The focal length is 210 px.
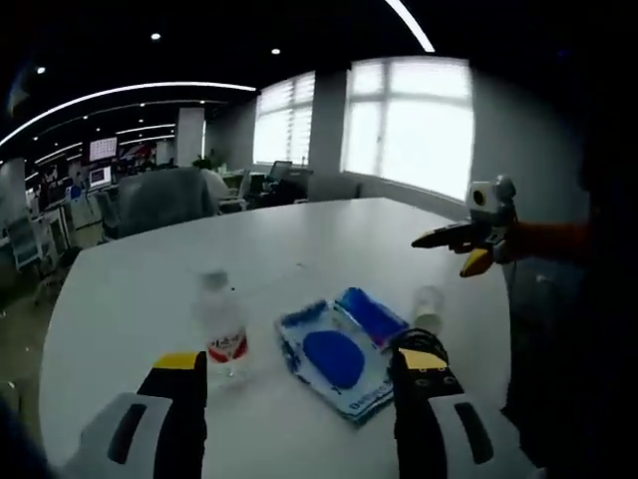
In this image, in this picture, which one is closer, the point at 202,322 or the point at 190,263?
the point at 202,322

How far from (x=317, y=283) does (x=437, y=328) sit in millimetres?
277

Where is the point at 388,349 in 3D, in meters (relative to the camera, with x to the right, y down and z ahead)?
(0.126, 0.159, 0.305)

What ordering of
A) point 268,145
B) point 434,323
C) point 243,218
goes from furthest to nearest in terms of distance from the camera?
point 268,145 > point 243,218 > point 434,323

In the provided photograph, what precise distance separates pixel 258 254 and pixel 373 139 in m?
2.509

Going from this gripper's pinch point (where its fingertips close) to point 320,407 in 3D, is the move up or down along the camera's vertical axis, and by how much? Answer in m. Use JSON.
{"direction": "down", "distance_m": 0.151}

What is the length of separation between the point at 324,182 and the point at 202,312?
9.052 ft

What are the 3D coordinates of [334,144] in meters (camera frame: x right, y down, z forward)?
(0.339, -1.573, 2.788)

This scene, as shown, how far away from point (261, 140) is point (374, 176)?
271.0 centimetres

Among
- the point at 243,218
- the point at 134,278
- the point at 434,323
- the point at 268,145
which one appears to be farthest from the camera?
the point at 268,145

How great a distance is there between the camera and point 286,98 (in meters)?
3.202

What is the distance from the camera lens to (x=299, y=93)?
9.749ft

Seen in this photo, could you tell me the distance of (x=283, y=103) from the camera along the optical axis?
328.9 cm

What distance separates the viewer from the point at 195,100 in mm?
3543

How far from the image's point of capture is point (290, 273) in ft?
1.660

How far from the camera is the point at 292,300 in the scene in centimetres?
41.7

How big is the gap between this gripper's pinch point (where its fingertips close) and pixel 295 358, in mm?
197

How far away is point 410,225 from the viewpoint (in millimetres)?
902

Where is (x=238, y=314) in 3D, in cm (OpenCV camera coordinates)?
(-7.9, 6.8, 21.5)

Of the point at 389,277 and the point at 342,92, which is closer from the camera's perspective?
the point at 389,277

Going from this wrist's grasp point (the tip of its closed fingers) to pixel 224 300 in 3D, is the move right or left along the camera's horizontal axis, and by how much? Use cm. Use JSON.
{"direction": "left", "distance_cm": 8.6}

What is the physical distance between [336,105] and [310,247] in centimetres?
289.9

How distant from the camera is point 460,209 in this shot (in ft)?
5.799

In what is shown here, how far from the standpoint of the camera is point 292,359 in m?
0.288

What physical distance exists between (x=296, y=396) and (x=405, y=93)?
287.8 cm

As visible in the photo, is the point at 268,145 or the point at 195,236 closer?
the point at 195,236

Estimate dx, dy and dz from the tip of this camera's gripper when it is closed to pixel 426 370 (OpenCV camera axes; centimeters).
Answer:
(5.4, 0.3, -5.0)
